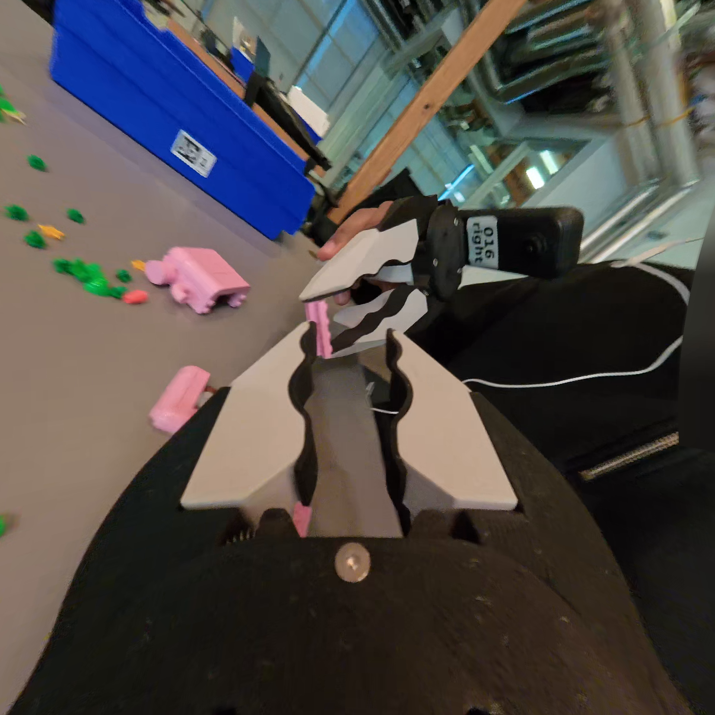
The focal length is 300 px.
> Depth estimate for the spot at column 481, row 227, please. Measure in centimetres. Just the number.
23.2
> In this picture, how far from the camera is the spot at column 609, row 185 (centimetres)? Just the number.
262.5
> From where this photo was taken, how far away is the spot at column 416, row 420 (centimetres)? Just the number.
8.3
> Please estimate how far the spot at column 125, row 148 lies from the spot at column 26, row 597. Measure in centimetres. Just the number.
41.1
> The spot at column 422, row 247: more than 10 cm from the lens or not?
yes
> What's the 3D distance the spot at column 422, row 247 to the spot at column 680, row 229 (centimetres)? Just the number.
339.7
